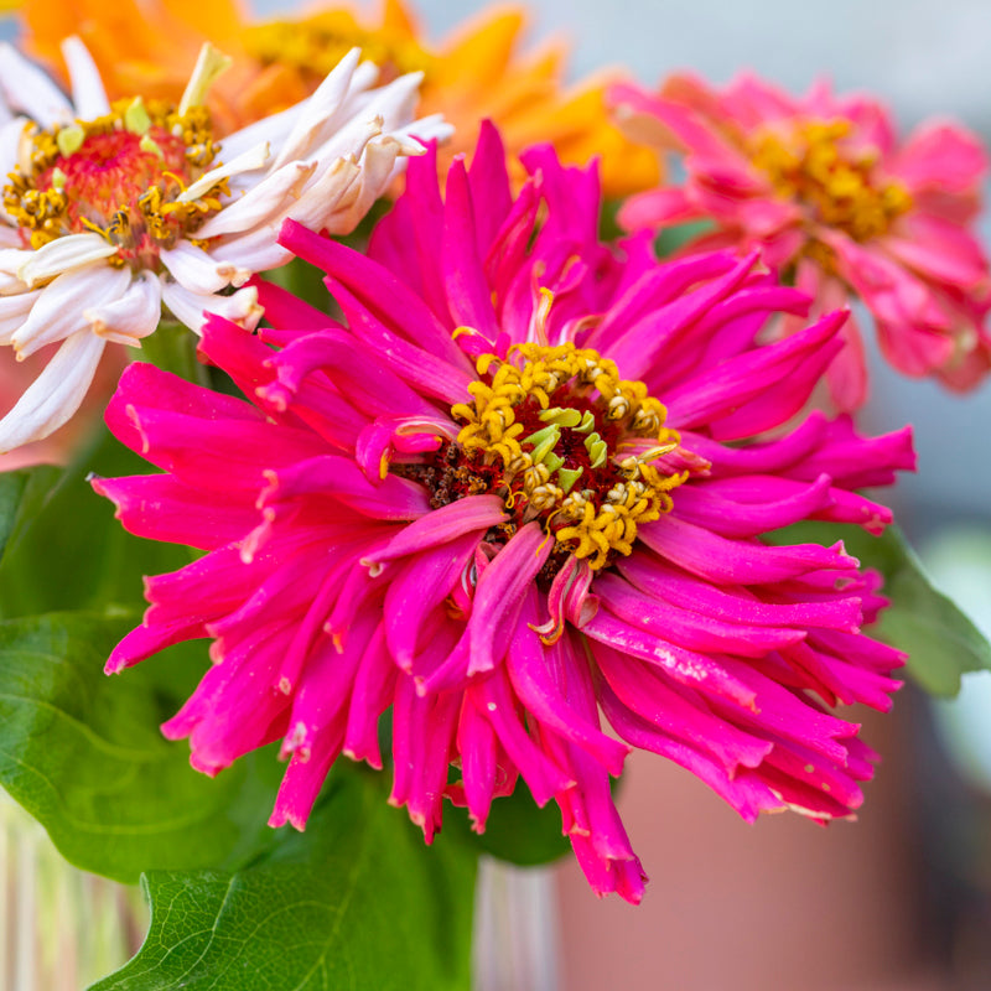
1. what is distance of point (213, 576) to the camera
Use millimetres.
152
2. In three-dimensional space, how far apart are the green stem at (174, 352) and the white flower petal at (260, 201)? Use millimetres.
22
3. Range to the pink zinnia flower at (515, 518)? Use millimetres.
171
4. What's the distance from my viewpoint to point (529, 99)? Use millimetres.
256
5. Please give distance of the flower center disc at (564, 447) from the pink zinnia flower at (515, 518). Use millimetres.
12
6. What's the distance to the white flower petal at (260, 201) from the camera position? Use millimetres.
165
